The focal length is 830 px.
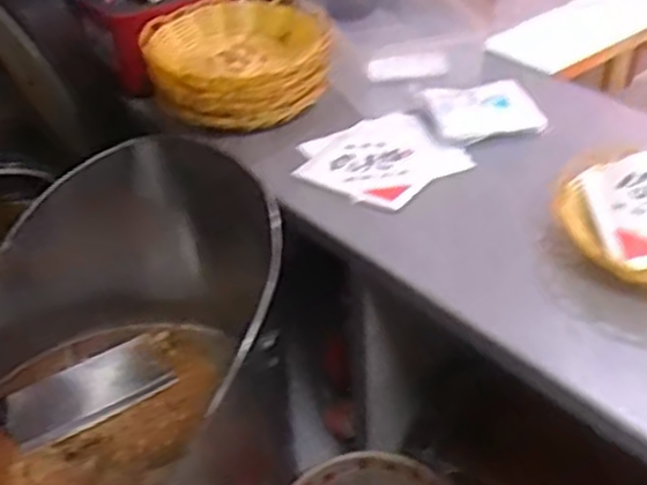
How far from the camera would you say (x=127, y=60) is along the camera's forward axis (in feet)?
2.882

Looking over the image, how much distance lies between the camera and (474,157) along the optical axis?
0.790 meters

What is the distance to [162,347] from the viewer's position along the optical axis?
3.129ft

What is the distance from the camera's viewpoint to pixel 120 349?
94.7 centimetres

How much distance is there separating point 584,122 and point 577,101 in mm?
54

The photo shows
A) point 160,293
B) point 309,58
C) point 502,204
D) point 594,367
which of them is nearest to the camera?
point 594,367

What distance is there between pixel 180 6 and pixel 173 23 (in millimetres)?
24

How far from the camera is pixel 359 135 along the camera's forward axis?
2.726ft

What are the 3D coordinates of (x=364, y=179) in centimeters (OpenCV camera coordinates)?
(3.9, -6.0, 78.0)

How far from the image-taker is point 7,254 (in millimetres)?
949

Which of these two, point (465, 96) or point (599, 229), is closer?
point (599, 229)

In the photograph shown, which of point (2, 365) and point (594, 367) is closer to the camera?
point (594, 367)

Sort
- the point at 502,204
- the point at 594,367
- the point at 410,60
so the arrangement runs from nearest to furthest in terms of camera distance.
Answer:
the point at 594,367 → the point at 502,204 → the point at 410,60

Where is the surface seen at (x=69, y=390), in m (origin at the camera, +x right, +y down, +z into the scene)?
(-0.270, 0.159, 0.899)

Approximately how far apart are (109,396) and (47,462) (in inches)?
3.70

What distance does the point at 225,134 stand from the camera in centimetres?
85.5

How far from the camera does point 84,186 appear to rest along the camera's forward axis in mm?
903

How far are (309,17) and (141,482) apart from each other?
0.500 meters

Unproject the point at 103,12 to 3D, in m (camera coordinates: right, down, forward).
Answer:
(-0.225, -0.237, 0.866)

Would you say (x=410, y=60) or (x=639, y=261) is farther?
(x=410, y=60)

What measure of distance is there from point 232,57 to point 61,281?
13.36 inches

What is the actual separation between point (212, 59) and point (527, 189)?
34.6 cm

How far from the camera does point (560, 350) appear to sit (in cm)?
62.2
